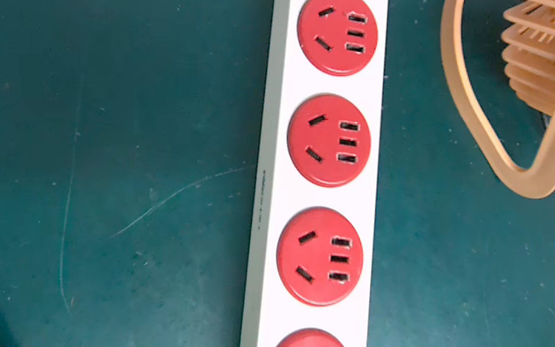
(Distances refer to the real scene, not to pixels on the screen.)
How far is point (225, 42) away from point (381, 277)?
127mm

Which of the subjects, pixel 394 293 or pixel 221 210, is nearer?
pixel 221 210

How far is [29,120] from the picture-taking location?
0.195 meters

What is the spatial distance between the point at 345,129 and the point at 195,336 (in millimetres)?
104

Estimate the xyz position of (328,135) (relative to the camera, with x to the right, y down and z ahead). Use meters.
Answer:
(0.020, -0.015, 0.197)

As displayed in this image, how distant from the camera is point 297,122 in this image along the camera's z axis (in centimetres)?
19.4

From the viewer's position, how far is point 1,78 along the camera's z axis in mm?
193

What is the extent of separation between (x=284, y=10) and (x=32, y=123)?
118mm

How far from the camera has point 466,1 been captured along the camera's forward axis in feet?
0.832

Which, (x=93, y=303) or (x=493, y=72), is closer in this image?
(x=93, y=303)

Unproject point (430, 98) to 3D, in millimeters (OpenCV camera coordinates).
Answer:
(76, -37, 245)

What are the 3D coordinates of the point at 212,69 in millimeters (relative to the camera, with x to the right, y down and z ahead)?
(-31, -46, 217)

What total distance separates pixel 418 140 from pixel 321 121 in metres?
0.067

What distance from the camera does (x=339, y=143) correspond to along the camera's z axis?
0.651 feet

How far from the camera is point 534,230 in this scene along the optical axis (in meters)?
0.256

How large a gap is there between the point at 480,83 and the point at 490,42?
0.89 inches

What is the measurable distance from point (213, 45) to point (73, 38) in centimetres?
6.2

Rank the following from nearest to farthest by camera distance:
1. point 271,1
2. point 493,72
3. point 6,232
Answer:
point 6,232
point 271,1
point 493,72

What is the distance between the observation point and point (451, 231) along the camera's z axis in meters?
0.244

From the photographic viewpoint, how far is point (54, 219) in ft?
0.645

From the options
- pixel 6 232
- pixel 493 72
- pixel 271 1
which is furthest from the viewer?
pixel 493 72

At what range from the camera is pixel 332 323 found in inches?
7.68

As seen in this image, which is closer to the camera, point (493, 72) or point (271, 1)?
point (271, 1)
